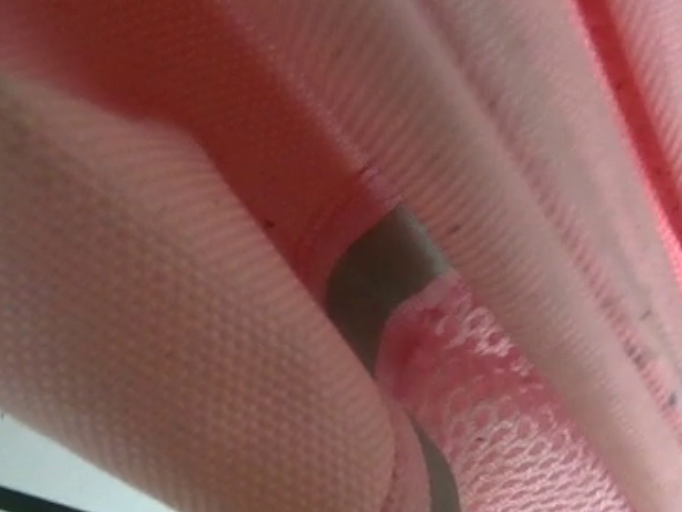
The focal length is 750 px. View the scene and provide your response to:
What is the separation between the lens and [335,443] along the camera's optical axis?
0.060 metres

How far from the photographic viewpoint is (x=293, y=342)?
0.060 metres

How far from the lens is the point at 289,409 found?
0.059 metres

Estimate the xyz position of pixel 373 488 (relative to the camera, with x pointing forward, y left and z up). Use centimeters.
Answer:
(6.0, -0.3, -1.9)

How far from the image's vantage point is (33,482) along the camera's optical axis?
132 millimetres

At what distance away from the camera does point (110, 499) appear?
14.1 centimetres

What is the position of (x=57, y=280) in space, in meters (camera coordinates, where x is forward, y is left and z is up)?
(0.056, 0.021, -0.002)

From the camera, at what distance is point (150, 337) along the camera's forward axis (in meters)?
0.057

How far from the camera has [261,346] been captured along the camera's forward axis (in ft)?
0.193

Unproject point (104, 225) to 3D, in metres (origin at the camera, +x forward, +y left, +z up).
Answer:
(0.056, 0.017, 0.002)

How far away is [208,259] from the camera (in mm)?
58

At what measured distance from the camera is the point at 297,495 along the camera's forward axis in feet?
0.191
